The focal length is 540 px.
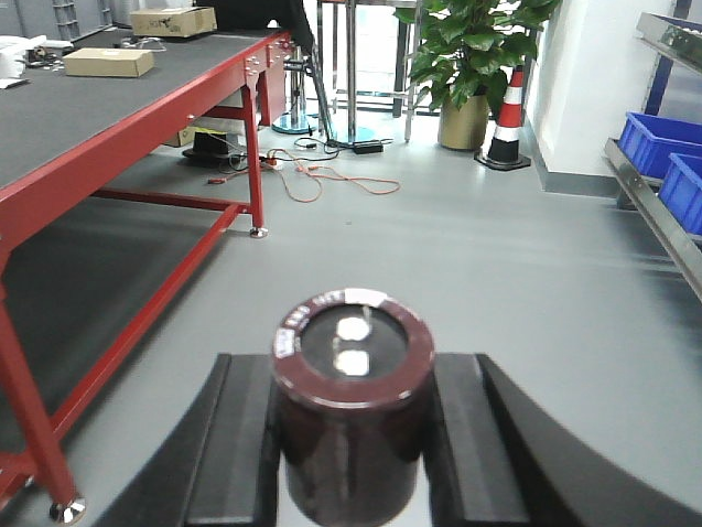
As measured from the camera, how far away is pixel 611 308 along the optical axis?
1931mm

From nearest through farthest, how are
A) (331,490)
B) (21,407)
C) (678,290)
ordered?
(331,490)
(21,407)
(678,290)

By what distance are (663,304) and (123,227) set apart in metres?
2.104

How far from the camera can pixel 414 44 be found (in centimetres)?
296.5

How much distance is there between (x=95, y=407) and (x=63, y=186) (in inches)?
31.64

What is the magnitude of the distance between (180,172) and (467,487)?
3040mm

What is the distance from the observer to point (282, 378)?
9.0 cm

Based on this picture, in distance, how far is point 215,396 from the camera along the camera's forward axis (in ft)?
0.324

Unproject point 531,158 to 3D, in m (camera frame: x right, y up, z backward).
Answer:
(1.024, 0.597, -3.111)

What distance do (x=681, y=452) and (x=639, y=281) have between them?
0.806 metres

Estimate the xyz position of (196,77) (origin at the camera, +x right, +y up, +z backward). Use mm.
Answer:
(-416, 502, -1479)

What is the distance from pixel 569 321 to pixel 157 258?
4.961 feet

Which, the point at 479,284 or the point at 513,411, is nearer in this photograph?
the point at 513,411

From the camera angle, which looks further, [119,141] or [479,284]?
[479,284]

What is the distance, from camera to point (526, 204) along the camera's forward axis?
8.554ft

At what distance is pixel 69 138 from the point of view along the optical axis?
3.417 ft

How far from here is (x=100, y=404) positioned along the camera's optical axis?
155.2 cm

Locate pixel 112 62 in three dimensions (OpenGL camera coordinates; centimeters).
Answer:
(-60.7, 51.4, -140.1)

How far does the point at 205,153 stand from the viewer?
3.005m

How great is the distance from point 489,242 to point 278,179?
1178mm

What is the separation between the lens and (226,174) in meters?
2.851

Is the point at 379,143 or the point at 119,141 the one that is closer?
the point at 119,141

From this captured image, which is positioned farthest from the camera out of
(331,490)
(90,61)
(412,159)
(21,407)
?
(412,159)
